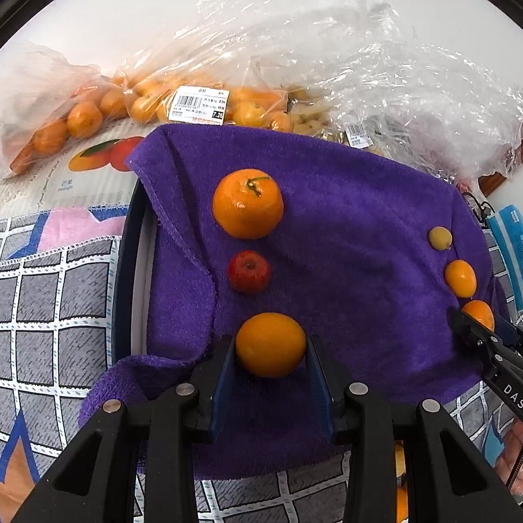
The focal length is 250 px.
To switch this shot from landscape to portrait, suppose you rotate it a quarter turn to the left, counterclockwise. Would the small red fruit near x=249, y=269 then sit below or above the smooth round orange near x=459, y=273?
below
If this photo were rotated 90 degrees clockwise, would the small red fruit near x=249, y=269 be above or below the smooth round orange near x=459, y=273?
above
